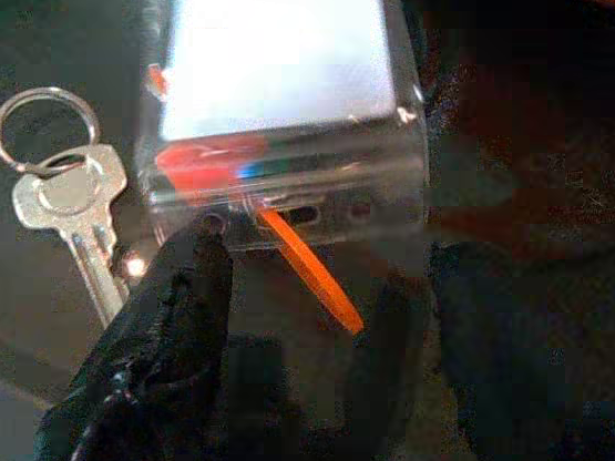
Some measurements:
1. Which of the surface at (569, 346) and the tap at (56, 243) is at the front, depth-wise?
The camera can't see the tap from here.
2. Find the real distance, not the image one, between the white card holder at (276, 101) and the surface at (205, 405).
69 millimeters
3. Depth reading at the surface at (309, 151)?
105 millimeters
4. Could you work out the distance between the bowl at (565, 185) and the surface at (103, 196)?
No bowl in view, so I can't say.
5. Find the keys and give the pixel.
(72, 196)
